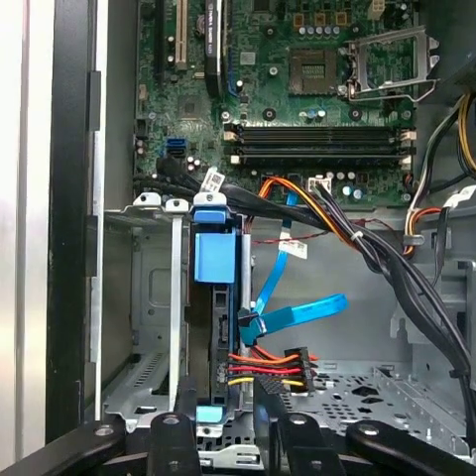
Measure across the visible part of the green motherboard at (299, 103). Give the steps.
Physical size ≈ 24.1 cm
Endpoints: (136, 102), (411, 105)
Size in pixels = √((411 − 136)² + (105 − 102)²) = 275 px
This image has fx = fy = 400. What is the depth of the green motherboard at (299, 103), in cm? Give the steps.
Distance = focal length × physical size ÷ size in pixels = 400 × 24.1 ÷ 275 = 35.1 cm
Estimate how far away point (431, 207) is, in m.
0.310
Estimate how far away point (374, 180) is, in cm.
34.1
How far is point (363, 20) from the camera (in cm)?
34.2
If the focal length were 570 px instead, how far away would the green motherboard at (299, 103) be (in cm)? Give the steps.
Distance = focal length × physical size ÷ size in pixels = 570 × 24.1 ÷ 275 = 50.0 cm
